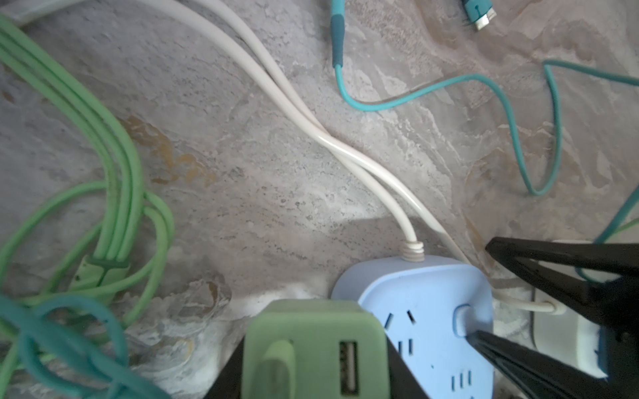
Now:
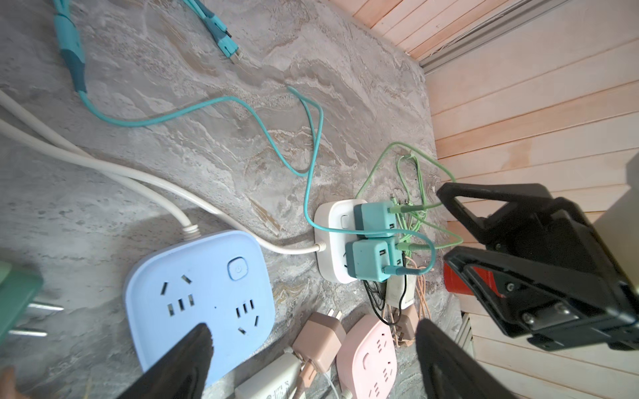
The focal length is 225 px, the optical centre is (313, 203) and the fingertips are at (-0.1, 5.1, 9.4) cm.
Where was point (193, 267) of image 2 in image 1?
[419, 302]
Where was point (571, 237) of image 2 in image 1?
out of view
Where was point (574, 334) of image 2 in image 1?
out of view
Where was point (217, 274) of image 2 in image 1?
[441, 320]
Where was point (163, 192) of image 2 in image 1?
[394, 193]
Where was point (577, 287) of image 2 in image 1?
out of view
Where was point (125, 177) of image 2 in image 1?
[364, 169]
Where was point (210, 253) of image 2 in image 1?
[437, 288]
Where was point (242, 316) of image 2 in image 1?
[456, 391]
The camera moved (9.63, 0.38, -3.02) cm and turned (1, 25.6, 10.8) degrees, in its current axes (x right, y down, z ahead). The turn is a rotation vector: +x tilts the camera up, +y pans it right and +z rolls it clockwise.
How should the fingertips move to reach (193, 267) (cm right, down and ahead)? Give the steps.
Same point in image 1: (419, 302)
Lens distortion: small
Without the rotation = (419, 302) rotated by (-1, -25.6, -10.8) degrees = (327, 285)
Disparity in x = 327 - 193 = 134 px
Pixels from centre = 327 - 313 = 14 px
Depth = (focal length * move right - pixels from centre * move ahead) / disparity = (225 * 9.63 - 14 * (-3.02)) / 134 = (2166.75 - (-42.28)) / 134 = 2209.03 / 134 = 16.5 cm
Right of the camera: about -8.8 cm
Down from the camera: about 4.4 cm
From the fingertips = (right, down, depth) - fingertips = (-8.8, 4.4, 16.5) - (-0.1, 5.1, 9.4) = (-8.7, -0.7, 7.1) cm
Would the fingertips close on that exact spot? no
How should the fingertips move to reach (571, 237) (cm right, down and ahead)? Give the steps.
Same point in image 1: out of view, so can't triangulate
Depth: about 16.0 cm
Right of the camera: about 18.5 cm
Down from the camera: about 2.3 cm
From the fingertips = (right, down, depth) - fingertips = (18.5, 2.3, 16.0) - (-0.1, 5.1, 9.4) = (18.6, -2.8, 6.6) cm
Would the fingertips close on that exact spot? no
